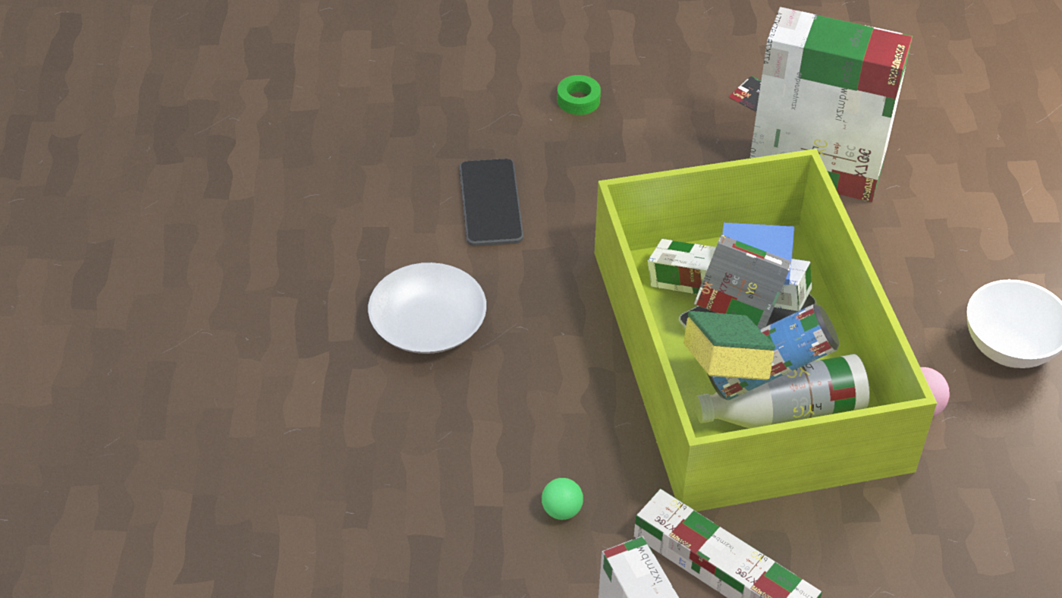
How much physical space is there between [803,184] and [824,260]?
0.309 ft

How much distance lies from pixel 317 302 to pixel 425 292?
0.410 feet

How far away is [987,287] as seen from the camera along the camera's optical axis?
1.907 m

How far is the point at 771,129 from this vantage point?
202.8 centimetres

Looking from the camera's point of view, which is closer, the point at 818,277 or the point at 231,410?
the point at 231,410

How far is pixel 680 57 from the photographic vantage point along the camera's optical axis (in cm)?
223.6

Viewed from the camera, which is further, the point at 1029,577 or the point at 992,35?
the point at 992,35

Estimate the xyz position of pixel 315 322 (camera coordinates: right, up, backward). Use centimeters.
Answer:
(-24.7, -2.7, -192.5)

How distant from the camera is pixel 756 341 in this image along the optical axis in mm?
1717

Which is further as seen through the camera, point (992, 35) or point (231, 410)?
point (992, 35)

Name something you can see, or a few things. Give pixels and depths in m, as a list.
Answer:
- ball (562, 498): 1.721 m
- bowl (1016, 323): 1.927 m

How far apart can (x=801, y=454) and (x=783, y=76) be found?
0.484 m

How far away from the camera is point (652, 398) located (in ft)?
5.917

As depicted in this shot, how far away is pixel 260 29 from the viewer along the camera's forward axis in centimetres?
226.7

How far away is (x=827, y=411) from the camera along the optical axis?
1.805 meters

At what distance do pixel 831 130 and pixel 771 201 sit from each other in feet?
0.368

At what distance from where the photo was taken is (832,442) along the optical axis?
1716mm

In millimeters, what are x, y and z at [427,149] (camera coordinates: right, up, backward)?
(-130, 187, -2115)
